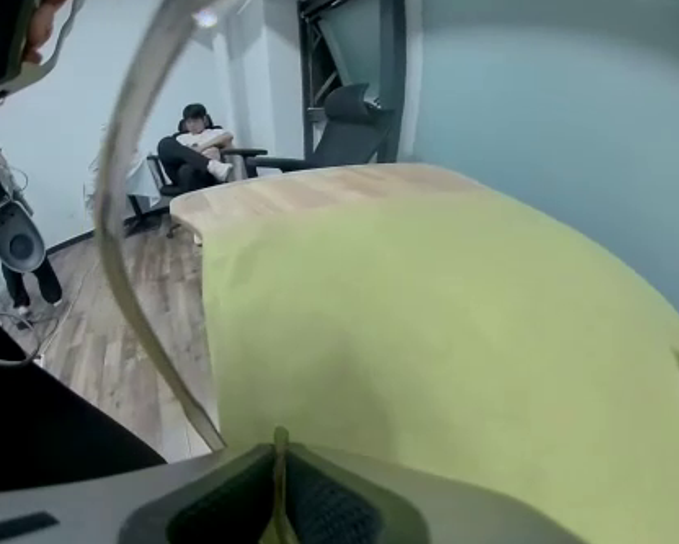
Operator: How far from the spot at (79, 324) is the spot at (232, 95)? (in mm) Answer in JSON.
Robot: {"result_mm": 2271}
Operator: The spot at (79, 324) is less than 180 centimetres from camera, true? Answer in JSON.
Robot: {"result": true}
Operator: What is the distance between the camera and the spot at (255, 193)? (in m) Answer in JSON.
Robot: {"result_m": 0.435}
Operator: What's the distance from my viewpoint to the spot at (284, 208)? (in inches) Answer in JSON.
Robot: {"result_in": 14.5}
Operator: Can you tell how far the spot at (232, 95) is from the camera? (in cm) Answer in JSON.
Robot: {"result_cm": 195.3}
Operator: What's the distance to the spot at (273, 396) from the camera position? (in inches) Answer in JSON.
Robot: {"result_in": 4.8}
